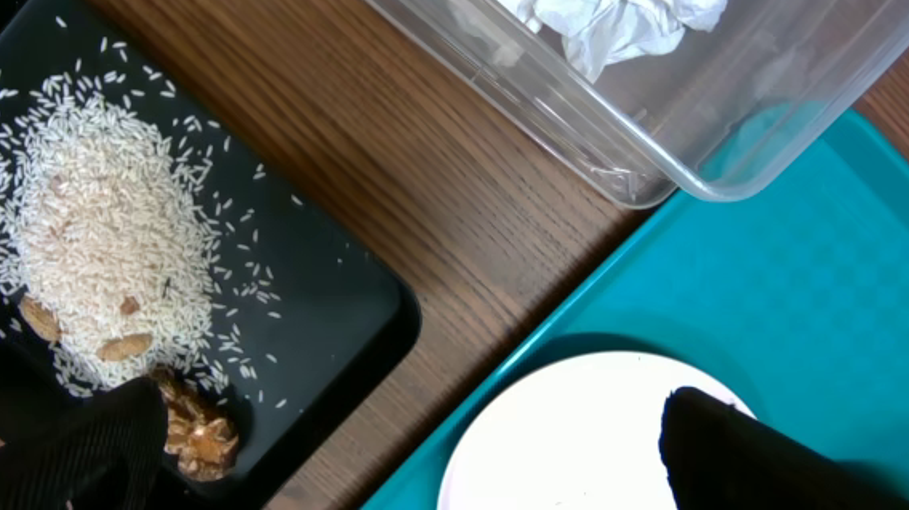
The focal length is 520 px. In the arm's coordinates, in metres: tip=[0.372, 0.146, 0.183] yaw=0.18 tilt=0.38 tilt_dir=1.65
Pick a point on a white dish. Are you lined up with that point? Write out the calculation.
White dish: at (559, 446)
Where the gripper would land: (400, 258)
Offset right in the image ≈ 0.090 m
Offset up in the image ≈ -0.107 m
Image right, in the arm's axes = (cos(yaw), sin(yaw)) = (cos(0.18), sin(0.18)) = (0.984, 0.179)
Image up, in the arm's axes = (-sin(yaw), cos(yaw)) = (-0.179, 0.984)
Move = offset right * image right + offset up * image up = 0.090 * (0.984, 0.179) + (-0.107) * (-0.179, 0.984) = (0.108, -0.089) m
Target = tip + move = (0.372, 0.146) + (0.108, -0.089) = (0.480, 0.057) m
Distance to move = sqrt(0.108^2 + (-0.089)^2) = 0.140 m
Lined up (within 0.02 m)? 0.140 >= 0.02, so no
